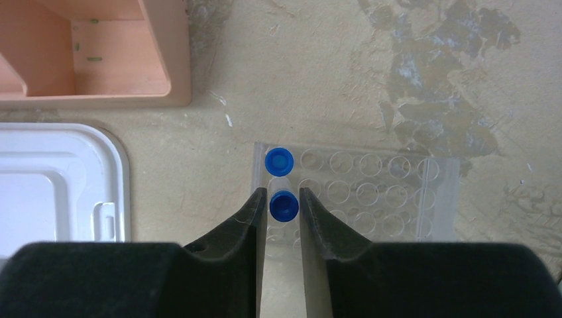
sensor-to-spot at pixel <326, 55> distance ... 210 millimeters
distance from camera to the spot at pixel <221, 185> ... 213 millimeters
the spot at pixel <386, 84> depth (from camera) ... 213 millimeters
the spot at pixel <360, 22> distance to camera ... 210 millimeters
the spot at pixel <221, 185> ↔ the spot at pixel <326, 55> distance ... 122 millimeters
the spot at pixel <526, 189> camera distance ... 223 millimeters
